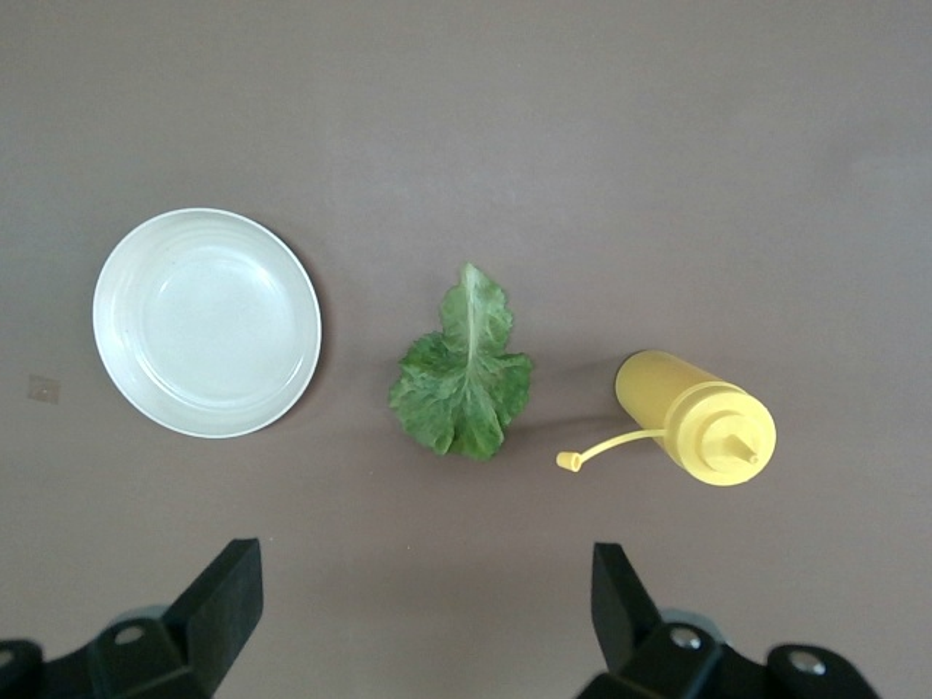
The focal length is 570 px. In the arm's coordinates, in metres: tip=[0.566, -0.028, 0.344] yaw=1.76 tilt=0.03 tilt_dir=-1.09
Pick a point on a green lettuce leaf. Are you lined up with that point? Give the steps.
Green lettuce leaf: pixel (463, 369)
Going straight down, the gripper lands at: (463, 374)
Gap right in the image ~ 0.001 m
Gap up in the image ~ 0.004 m
Image right, in the arm's axes = (cos(yaw), sin(yaw)) = (cos(1.76), sin(1.76)) = (-0.188, 0.982)
Image up, in the arm's axes = (-sin(yaw), cos(yaw)) = (-0.982, -0.188)
Move = gap right * image right + gap up * image up = 0.001 * (-0.188, 0.982) + 0.004 * (-0.982, -0.188) = (-0.004, 0.000) m
Goal = tip + move = (0.566, -0.028) + (-0.004, 0.000) = (0.562, -0.028) m
Distance to move = sqrt((-0.004)**2 + 0.000**2) = 0.004 m
Lined up (within 0.02 m)? 0.004 < 0.02, so yes
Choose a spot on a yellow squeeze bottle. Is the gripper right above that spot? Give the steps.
Yellow squeeze bottle: pixel (696, 420)
Going straight down, the gripper lands at: (463, 374)
Gap right in the image ~ 0.147 m
Gap up in the image ~ -0.006 m
Image right, in the arm's axes = (cos(yaw), sin(yaw)) = (cos(1.76), sin(1.76)) = (-0.188, 0.982)
Image up, in the arm's axes = (-sin(yaw), cos(yaw)) = (-0.982, -0.188)
Move = gap right * image right + gap up * image up = 0.147 * (-0.188, 0.982) + (-0.006) * (-0.982, -0.188) = (-0.022, 0.145) m
Goal = tip + move = (0.566, -0.028) + (-0.022, 0.145) = (0.544, 0.117) m
Distance to move = sqrt((-0.022)**2 + 0.145**2) = 0.147 m
Lined up (within 0.02 m)? 0.147 >= 0.02, so no
